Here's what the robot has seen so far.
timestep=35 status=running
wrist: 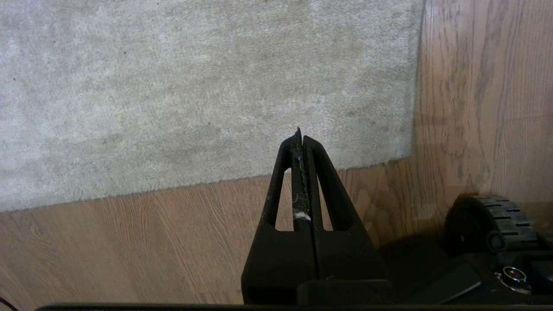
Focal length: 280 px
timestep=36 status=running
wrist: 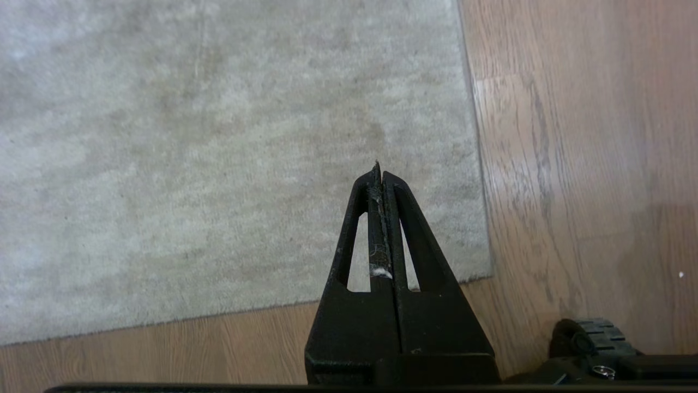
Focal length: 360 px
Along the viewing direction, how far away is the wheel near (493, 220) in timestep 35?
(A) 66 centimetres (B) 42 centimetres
B
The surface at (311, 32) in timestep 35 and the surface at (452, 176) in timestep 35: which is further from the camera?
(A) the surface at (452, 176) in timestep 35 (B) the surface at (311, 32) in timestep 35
A
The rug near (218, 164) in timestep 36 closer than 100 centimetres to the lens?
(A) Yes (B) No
A
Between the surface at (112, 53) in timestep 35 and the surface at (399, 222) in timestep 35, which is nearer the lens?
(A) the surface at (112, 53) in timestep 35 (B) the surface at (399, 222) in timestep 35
A
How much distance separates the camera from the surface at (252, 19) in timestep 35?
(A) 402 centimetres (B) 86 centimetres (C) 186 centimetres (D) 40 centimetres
D
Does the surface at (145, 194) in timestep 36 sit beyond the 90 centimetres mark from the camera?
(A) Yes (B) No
B
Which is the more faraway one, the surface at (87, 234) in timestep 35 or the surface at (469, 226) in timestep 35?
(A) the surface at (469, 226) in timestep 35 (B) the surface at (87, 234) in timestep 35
B
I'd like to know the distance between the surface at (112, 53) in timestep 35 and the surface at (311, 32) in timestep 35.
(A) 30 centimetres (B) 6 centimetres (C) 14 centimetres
A
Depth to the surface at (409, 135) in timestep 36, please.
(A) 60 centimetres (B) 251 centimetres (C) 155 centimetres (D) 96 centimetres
A
